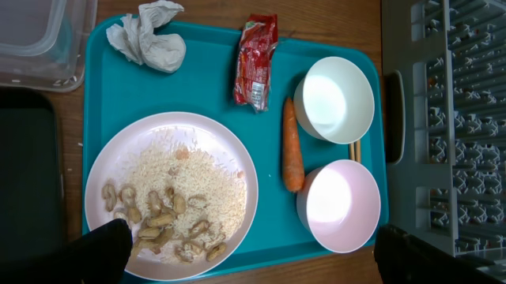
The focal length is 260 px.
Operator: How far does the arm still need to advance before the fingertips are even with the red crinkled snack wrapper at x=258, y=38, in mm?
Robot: 293 millimeters.
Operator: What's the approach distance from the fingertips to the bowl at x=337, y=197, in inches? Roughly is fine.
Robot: 9 inches.
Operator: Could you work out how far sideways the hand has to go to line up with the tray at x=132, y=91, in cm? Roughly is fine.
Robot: 14 centimeters to the left.
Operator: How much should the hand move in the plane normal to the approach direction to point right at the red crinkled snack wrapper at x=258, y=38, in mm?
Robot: 7 millimeters to the right, 48 millimeters up.
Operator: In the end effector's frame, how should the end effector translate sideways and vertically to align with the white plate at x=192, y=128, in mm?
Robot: 72 millimeters to the left, 47 millimeters down.
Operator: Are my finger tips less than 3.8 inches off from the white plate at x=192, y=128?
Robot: No.
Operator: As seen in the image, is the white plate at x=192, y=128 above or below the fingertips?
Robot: Above.
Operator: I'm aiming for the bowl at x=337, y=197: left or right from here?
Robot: Right.
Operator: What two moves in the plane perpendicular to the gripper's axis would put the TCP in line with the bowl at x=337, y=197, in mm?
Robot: 122 millimeters to the right, 163 millimeters down.
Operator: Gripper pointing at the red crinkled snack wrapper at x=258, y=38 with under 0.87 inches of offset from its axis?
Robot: No.
